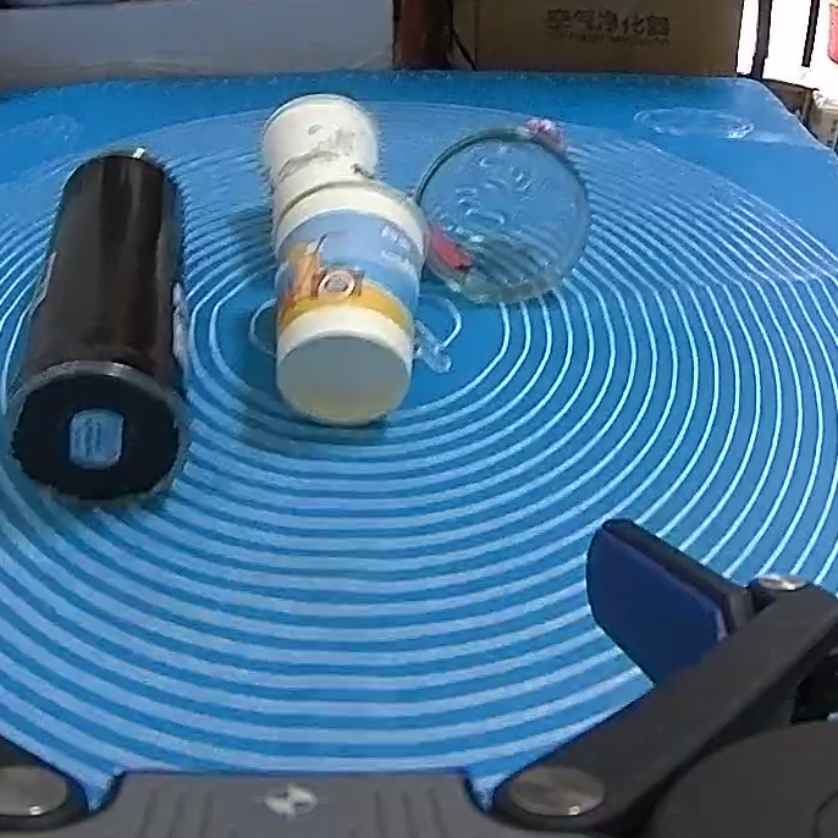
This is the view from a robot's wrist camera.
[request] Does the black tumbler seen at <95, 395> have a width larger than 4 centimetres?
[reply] Yes
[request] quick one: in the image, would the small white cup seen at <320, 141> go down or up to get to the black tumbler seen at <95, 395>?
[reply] Down
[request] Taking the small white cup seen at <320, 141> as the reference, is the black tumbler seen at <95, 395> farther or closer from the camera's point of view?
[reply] Closer
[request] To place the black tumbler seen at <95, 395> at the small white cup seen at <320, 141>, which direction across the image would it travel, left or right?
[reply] Right
